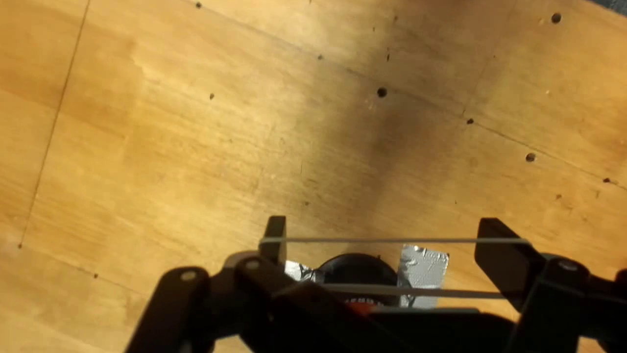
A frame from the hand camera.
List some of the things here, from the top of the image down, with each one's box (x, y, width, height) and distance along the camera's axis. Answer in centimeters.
- silver duct tape piece: [398, 245, 51, 64]; 37.3 cm
- black round object: [318, 253, 82, 53]; 36.4 cm

